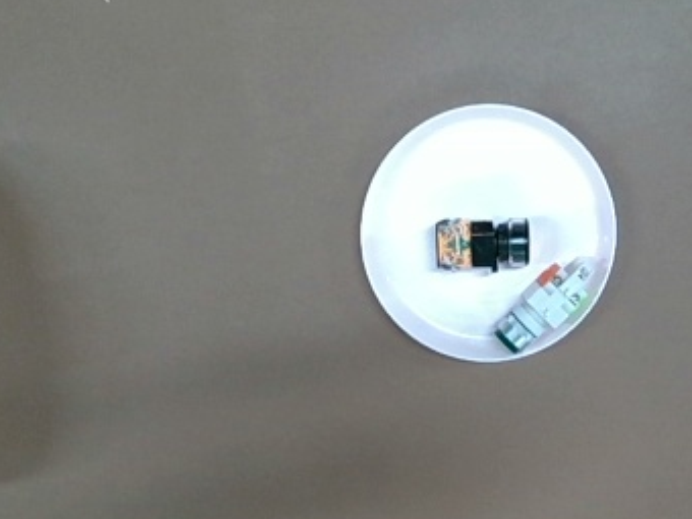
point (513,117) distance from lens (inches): 22.3
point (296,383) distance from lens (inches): 24.0
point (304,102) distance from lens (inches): 23.3
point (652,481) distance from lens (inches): 22.8
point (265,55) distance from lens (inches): 23.4
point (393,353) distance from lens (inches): 23.6
